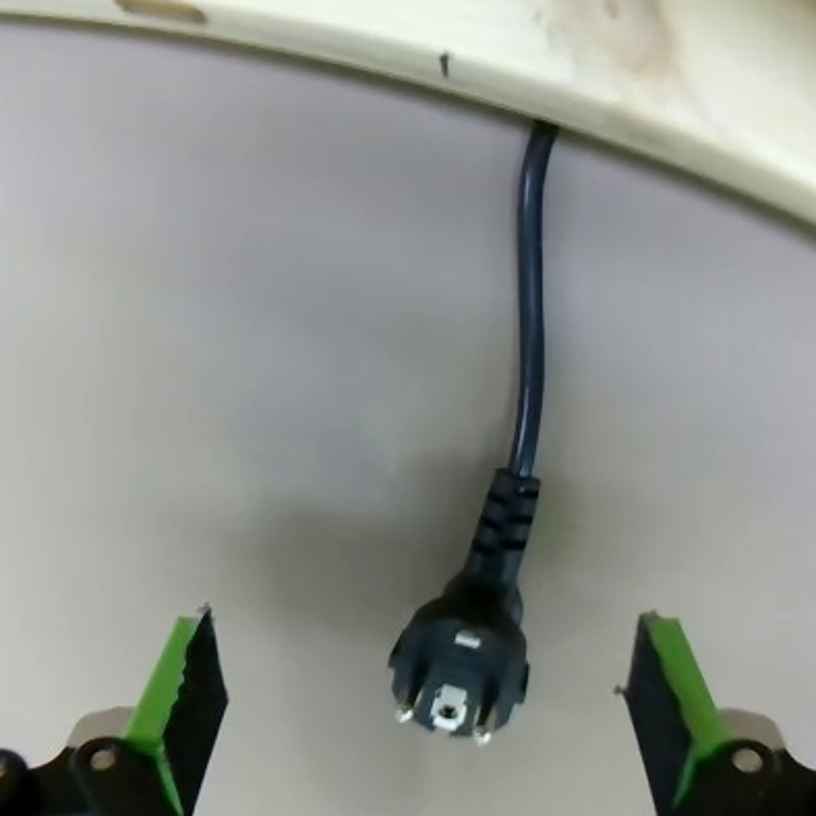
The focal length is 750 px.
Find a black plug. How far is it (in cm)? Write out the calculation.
Location: (460, 655)
Edges: (444, 732), (507, 470)
Size in the image = √((507 - 444)² + (732 - 470)²) = 269 px
Physical size ≈ 7.0 cm
Depth = focal length · physical size / size in the image = 750 · 7.0 / 269 = 19.5 cm
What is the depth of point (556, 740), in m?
0.22
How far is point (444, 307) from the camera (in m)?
0.20
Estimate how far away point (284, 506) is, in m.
0.21
